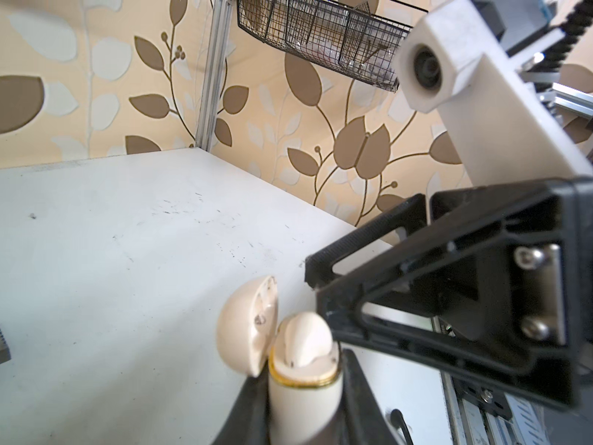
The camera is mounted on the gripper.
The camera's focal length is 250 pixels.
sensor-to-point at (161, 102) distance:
62.0 centimetres
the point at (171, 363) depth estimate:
23.7 centimetres
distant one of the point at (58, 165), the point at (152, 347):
the point at (58, 165)
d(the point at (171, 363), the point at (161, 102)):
59.2 centimetres
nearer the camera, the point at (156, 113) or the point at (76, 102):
the point at (76, 102)
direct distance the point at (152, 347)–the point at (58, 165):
39.4 centimetres
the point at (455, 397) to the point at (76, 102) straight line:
74.3 centimetres
